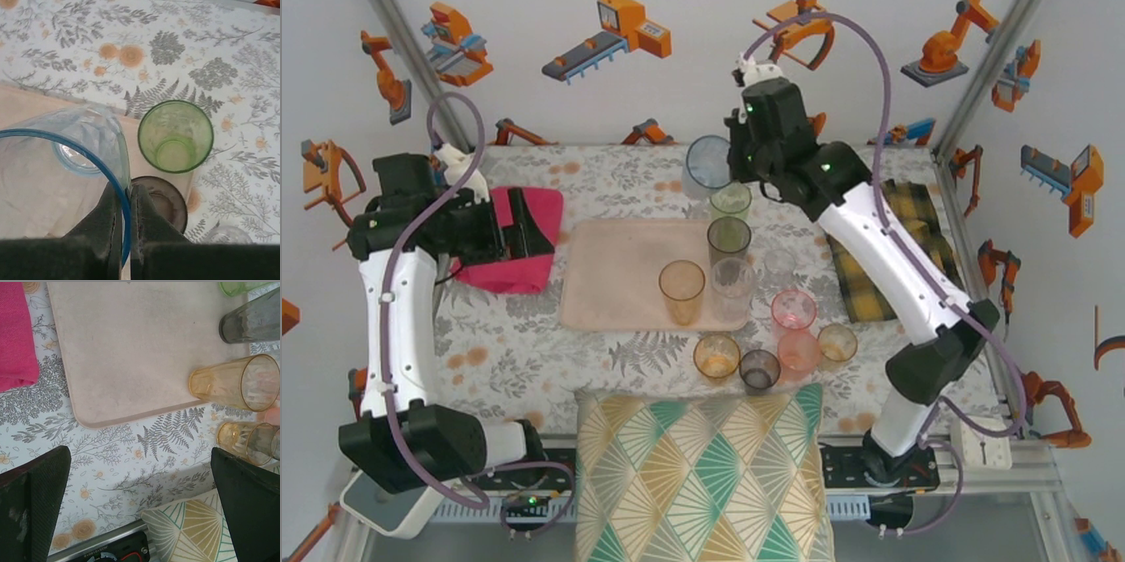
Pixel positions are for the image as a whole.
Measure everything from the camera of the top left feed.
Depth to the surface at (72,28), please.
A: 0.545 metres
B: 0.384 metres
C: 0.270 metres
A: 0.545 metres
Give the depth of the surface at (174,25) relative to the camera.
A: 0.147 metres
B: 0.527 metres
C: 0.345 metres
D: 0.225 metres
B: 0.527 metres
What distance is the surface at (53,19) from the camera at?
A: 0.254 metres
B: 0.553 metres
B: 0.553 metres
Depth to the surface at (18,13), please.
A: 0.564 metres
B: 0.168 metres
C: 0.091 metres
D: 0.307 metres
A: 0.564 metres
